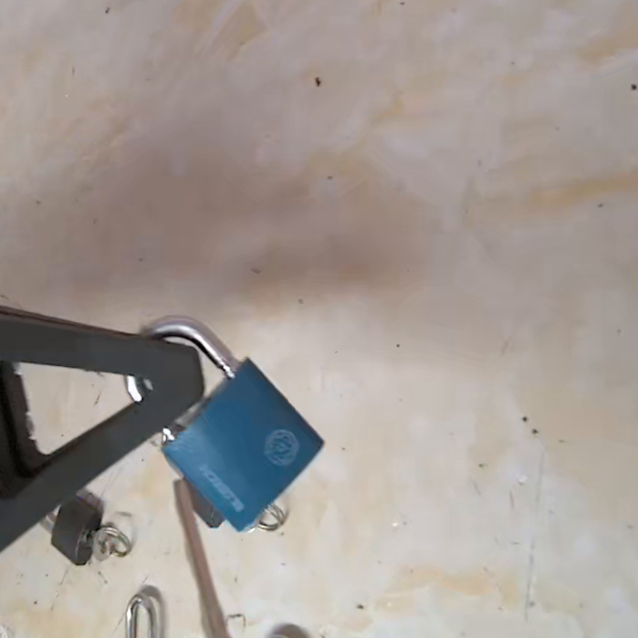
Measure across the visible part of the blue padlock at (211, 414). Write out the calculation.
Actual size ≈ 3.6 cm
Opposite edges: (167, 457), (259, 370)
Size in the image = √((259 - 167)² + (457 - 370)²) = 127 px
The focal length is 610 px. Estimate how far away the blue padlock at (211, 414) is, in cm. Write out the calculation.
Distance = focal length × actual size / size in the image = 610 × 3.6 / 127 = 17.3 cm
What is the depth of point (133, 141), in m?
0.405
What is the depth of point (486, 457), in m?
0.236
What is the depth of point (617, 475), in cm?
20.9
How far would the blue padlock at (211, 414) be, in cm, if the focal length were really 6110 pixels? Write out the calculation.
Distance = focal length × actual size / size in the image = 6110 × 3.6 / 127 = 173.2 cm
